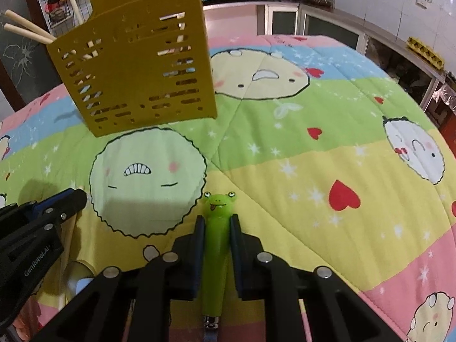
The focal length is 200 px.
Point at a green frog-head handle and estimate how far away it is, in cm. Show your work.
Pixel: (218, 204)
Edge pixels: (204, 205), (233, 205)
Span in the image = 233 − 204 = 29 px
True span ≈ 1.8 cm
Depth = focal length × true span / span in the image = 200 × 1.8 / 29 = 12.4 cm
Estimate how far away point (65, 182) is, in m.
0.16
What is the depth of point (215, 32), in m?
0.97
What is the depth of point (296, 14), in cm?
101.0
